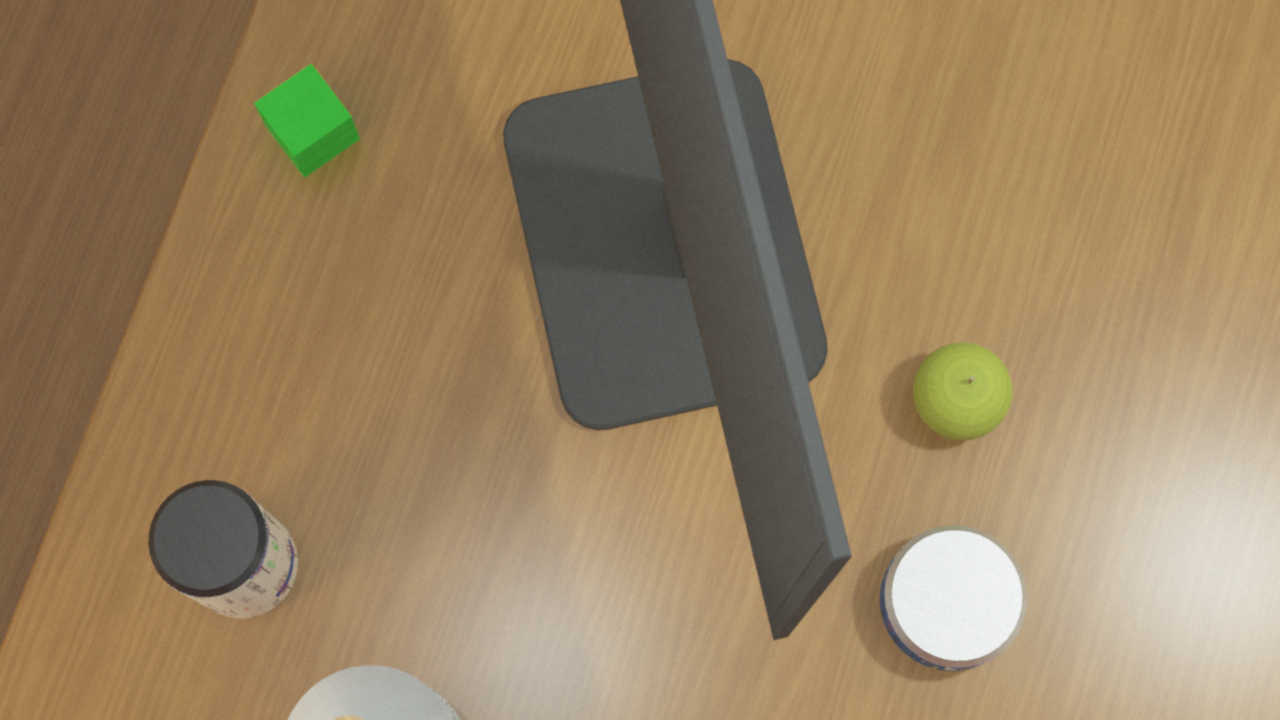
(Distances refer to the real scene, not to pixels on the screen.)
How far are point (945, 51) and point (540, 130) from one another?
0.878 ft

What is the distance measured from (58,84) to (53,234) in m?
0.158

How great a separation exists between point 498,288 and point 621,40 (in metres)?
0.183

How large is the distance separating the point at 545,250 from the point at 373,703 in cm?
40.1

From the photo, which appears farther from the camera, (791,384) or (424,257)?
(424,257)

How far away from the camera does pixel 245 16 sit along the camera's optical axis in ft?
7.254

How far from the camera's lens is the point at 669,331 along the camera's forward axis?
1.313 meters

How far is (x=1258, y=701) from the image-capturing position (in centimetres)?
127.4

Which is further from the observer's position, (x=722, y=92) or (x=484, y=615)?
(x=484, y=615)

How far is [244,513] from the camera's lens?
46.20 inches

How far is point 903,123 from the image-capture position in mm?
1355

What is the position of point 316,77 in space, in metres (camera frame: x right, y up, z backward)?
(-0.201, 0.176, -1.313)

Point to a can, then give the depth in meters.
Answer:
[222,549], 1.169 meters

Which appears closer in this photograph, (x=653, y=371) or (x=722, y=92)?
(x=722, y=92)

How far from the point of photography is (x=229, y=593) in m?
1.171

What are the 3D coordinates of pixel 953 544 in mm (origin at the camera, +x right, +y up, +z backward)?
(187, -110, -1259)

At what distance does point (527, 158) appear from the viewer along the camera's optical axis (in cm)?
133.7

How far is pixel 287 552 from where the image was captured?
4.087 feet

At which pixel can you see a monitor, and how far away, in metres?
[641,288], 1.319 metres
